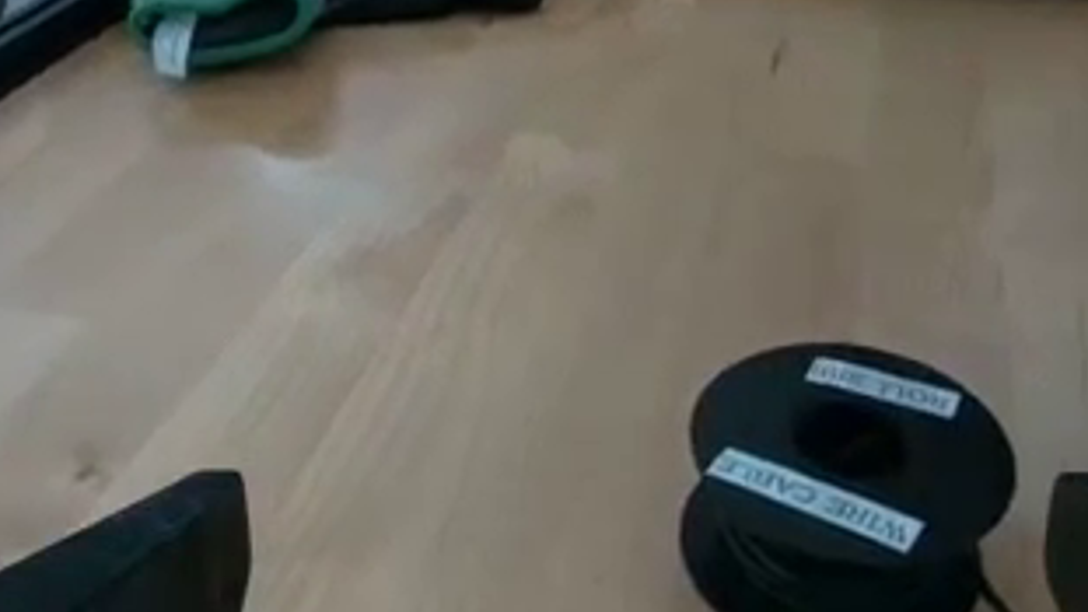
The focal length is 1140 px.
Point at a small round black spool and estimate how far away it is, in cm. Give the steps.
Pixel: (848, 603)
Endpoints: (695, 456), (977, 550)
Apparent span = sqrt((977 - 695)**2 + (550 - 456)**2) = 297 px
Physical span ~ 5.8 cm
Depth = focal length * physical span / apparent span = 1140 * 5.8 / 297 = 22.3 cm
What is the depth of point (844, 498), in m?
0.227
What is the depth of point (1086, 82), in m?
0.461
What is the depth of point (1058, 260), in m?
0.356
